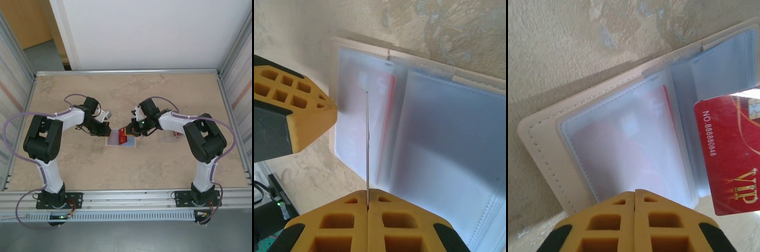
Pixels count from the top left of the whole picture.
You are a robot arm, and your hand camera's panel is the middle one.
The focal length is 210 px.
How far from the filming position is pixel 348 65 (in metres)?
0.159

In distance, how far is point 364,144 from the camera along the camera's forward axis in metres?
0.159

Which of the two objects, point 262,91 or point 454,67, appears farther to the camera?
point 262,91

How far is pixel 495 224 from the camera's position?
0.098m

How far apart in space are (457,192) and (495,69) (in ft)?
0.211

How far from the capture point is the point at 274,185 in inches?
17.93

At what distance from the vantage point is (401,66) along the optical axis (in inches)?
4.81

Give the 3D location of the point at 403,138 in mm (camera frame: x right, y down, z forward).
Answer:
(15, 8, 135)

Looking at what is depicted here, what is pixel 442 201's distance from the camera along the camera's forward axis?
12.2cm

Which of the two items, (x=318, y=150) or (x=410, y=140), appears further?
(x=318, y=150)

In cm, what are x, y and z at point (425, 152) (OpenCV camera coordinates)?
(2.7, 1.6, 12.4)

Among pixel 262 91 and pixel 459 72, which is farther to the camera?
pixel 262 91

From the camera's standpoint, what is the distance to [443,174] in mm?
118

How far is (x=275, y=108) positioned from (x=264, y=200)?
43.3 cm

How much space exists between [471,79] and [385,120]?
63mm

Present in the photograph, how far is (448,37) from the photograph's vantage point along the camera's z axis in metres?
0.098

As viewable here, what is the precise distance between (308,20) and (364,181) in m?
0.156
